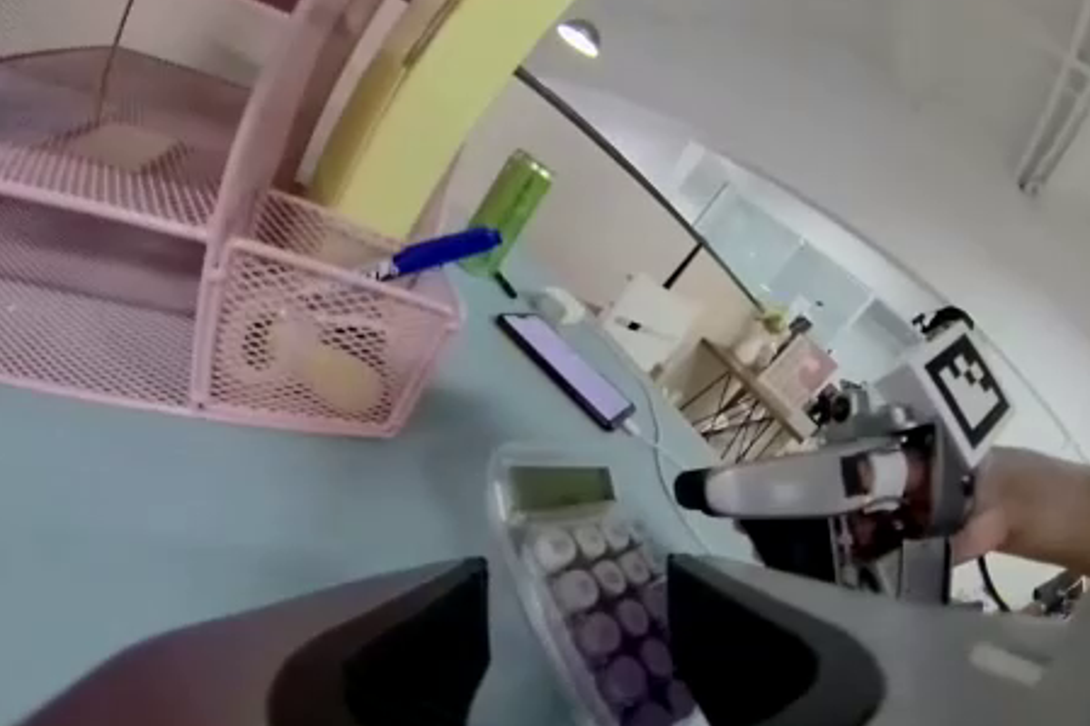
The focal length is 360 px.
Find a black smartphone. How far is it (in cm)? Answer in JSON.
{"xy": [535, 333], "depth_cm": 36.2}
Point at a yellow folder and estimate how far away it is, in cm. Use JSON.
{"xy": [384, 161], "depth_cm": 13.6}
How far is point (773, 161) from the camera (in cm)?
293.8
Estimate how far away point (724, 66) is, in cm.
305.7
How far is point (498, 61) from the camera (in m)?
0.126
